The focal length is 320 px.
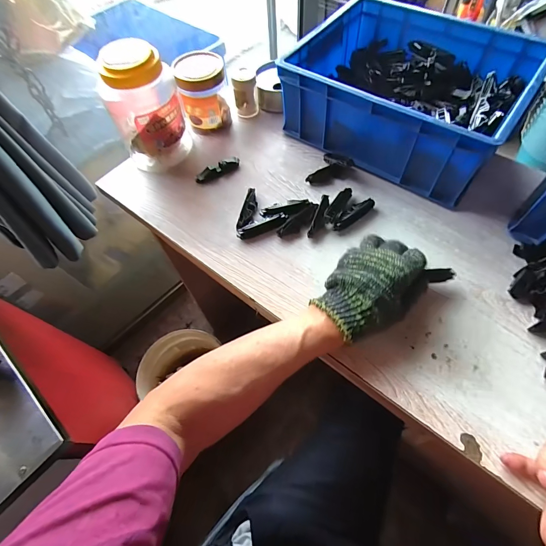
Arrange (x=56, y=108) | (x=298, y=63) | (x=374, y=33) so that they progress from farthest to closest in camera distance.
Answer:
1. (x=56, y=108)
2. (x=374, y=33)
3. (x=298, y=63)

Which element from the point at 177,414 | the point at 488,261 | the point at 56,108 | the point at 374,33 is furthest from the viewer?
the point at 56,108

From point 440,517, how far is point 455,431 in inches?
27.60

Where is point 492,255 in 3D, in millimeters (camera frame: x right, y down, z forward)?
(309, -24, 450)

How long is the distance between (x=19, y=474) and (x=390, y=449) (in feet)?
1.767

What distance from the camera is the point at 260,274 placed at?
457 millimetres

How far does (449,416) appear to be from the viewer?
356mm

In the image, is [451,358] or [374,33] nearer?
[451,358]

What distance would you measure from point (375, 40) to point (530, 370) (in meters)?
0.612

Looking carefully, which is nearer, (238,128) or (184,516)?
(238,128)

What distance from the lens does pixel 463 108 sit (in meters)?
0.532

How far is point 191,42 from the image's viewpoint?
0.718m

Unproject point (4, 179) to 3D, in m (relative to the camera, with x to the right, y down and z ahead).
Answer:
(-0.385, -0.133, 0.458)

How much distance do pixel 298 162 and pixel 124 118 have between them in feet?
0.994

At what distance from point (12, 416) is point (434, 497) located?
3.146 feet

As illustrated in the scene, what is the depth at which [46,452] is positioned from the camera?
1.306ft

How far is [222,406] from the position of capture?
1.072 ft

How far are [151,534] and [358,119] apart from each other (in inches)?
20.96

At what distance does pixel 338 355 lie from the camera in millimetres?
383

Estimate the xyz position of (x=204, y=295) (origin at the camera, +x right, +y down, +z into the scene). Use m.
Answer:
(-0.200, 0.065, 0.935)

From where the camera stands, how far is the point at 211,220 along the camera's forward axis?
20.42 inches

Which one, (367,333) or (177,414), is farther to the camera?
(367,333)

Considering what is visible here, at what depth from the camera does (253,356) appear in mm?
348
